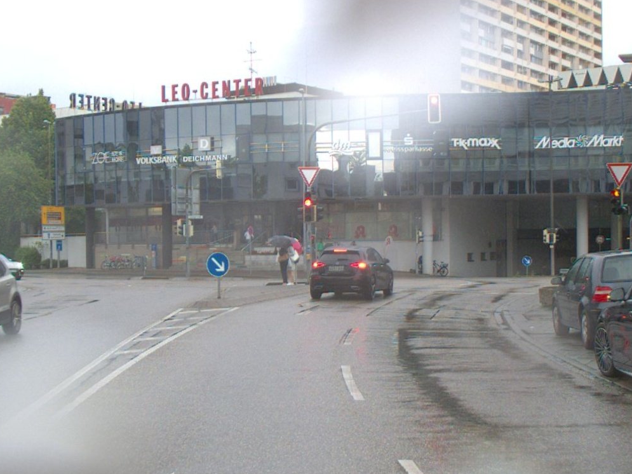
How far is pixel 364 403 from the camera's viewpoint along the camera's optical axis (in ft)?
34.0

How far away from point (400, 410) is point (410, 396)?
3.82 ft

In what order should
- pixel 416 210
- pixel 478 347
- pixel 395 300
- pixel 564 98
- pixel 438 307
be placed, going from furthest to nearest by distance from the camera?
pixel 416 210
pixel 564 98
pixel 395 300
pixel 438 307
pixel 478 347

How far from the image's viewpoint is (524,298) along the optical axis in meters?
27.7

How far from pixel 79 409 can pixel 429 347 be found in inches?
307

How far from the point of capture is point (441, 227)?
79.3 metres

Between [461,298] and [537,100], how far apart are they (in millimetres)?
48044

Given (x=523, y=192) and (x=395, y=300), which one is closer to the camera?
(x=395, y=300)

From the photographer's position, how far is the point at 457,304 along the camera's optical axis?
87.7ft

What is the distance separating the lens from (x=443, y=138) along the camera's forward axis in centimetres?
7420

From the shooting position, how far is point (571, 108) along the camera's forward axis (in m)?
74.0

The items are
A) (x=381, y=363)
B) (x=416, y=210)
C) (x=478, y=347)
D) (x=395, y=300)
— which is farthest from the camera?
(x=416, y=210)

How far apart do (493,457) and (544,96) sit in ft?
226

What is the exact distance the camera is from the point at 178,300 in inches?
1019

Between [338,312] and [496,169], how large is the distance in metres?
52.6

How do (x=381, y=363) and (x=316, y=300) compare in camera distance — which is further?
(x=316, y=300)

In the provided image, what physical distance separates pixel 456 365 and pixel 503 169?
61856 mm

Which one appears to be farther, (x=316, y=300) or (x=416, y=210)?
(x=416, y=210)

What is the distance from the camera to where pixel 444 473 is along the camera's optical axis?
7300mm

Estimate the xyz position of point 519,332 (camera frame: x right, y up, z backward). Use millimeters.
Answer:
(3767, -1691, -19182)

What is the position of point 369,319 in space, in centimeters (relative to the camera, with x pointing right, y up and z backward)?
(111, -167, -2160)

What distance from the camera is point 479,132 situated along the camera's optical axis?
246 feet

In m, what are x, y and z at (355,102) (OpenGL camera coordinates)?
(2.81, 9.22, -74.13)
